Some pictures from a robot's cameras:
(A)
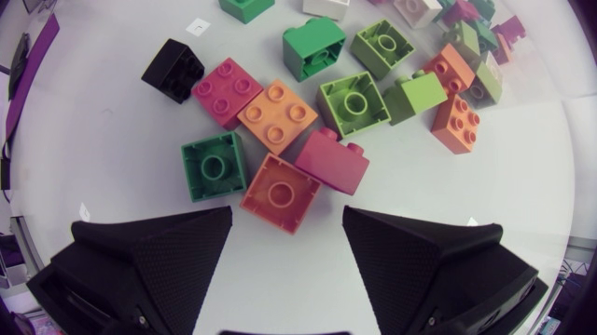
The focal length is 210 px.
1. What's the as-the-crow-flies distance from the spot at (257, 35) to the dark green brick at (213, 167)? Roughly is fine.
4 inches
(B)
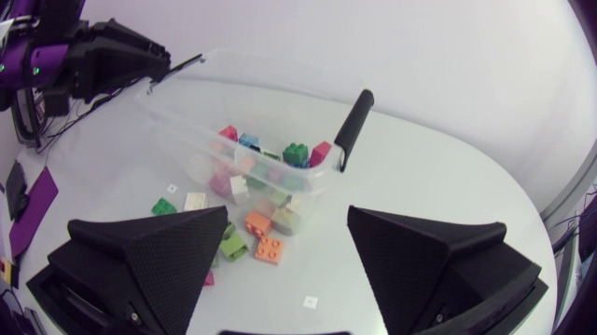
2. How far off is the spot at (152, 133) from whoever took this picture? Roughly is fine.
18 inches
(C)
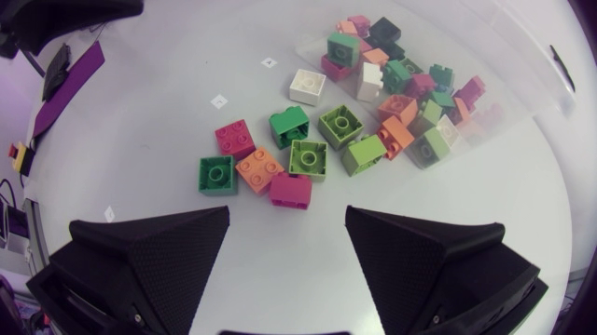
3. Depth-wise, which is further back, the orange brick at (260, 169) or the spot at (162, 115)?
the spot at (162, 115)
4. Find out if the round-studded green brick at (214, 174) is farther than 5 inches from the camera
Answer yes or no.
yes
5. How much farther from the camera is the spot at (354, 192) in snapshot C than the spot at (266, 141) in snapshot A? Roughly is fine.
3 inches
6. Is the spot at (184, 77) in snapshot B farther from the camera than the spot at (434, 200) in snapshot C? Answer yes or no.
yes
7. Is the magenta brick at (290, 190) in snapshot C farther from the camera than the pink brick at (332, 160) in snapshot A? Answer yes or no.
yes
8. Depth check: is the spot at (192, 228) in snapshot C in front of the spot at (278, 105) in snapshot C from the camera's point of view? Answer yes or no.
yes
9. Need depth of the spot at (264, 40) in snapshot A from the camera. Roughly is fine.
5 inches
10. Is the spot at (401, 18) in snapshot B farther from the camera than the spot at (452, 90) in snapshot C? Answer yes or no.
yes
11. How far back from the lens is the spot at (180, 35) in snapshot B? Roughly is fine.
21 inches
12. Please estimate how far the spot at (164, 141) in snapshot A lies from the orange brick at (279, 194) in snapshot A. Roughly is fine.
4 inches
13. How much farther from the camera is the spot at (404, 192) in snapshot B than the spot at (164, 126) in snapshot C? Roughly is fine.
5 inches
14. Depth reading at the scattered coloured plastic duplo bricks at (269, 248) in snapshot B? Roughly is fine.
10 inches
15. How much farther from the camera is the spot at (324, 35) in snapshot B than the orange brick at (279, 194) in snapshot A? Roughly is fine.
13 inches
